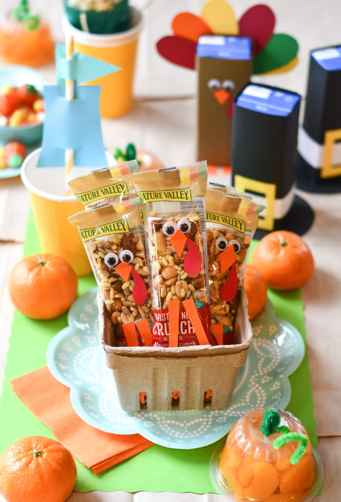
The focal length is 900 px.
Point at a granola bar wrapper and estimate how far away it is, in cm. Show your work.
Pixel: (176, 254)
Endpoints: (171, 168), (184, 346)
Apparent size = sqrt((184 - 171)**2 + (346 - 168)**2) = 178 px
Actual size ~ 12.9 cm
Depth = focal length * actual size / apparent size = 900 * 12.9 / 178 = 65.2 cm
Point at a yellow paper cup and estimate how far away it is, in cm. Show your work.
Pixel: (55, 212)
Endpoints: (33, 151), (78, 274)
Apparent size = sqrt((78 - 33)**2 + (274 - 151)**2) = 131 px
Actual size ~ 11.5 cm
Depth = focal length * actual size / apparent size = 900 * 11.5 / 131 = 79.0 cm
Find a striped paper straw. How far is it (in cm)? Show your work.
Pixel: (69, 98)
Endpoints: (66, 181), (69, 37)
Apparent size = sqrt((69 - 66)**2 + (181 - 37)**2) = 144 px
Actual size ~ 11.9 cm
Depth = focal length * actual size / apparent size = 900 * 11.9 / 144 = 74.4 cm
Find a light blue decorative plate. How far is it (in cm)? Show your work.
Pixel: (175, 424)
Endpoints: (52, 374), (288, 382)
Apparent size = sqrt((288 - 52)**2 + (382 - 374)**2) = 236 px
Actual size ~ 18.6 cm
Depth = focal length * actual size / apparent size = 900 * 18.6 / 236 = 70.9 cm
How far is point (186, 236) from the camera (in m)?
0.651
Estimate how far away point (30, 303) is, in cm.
74.5
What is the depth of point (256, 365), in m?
0.729
